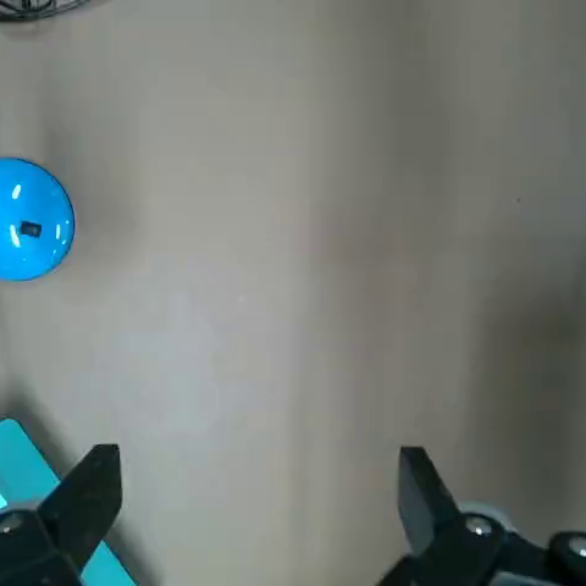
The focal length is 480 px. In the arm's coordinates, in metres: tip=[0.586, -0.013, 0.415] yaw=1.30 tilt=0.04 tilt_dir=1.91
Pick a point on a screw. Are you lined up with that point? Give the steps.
Screw: at (580, 546)
Spot straight below the gripper: (275, 305)
Error right in the picture ≈ 0.062 m
Error up in the picture ≈ 0.011 m (measured in the arm's xy plane; from this camera angle, the point appears below the landing spot)
Picture right, in the arm's axes = (cos(yaw), sin(yaw)) = (cos(1.30), sin(1.30)) = (0.267, 0.964)
Picture up, in the arm's axes = (-sin(yaw), cos(yaw)) = (-0.964, 0.267)
Move = error right × picture right + error up × picture up = 0.062 × (0.267, 0.964) + 0.011 × (-0.964, 0.267) = (0.006, 0.063) m
Goal = tip + move = (0.586, -0.013) + (0.006, 0.063) = (0.592, 0.050) m
Distance to move = √(0.006² + 0.063²) = 0.063 m
Lined up (within 0.02 m)? 0.063 ≥ 0.02, so no
